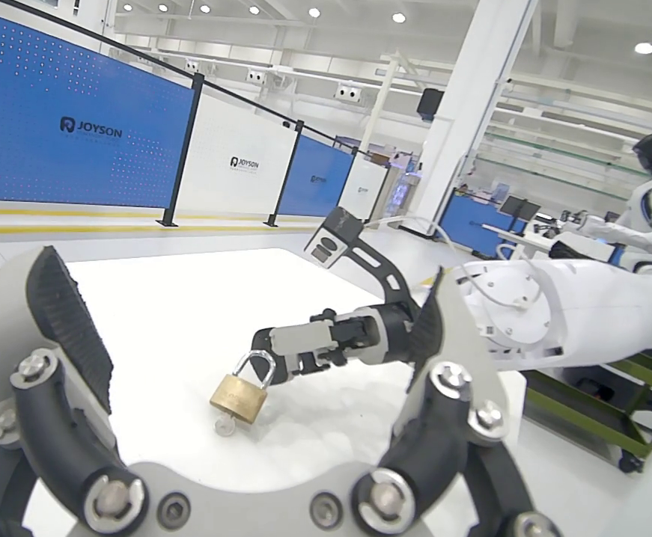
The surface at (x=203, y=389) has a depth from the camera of 35.9 cm.
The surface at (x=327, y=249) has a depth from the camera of 35.5 cm.
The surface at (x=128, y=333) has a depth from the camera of 38.5 cm.
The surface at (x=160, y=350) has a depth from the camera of 38.4 cm.
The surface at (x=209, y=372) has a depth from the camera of 38.8 cm.
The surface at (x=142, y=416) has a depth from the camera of 29.6 cm.
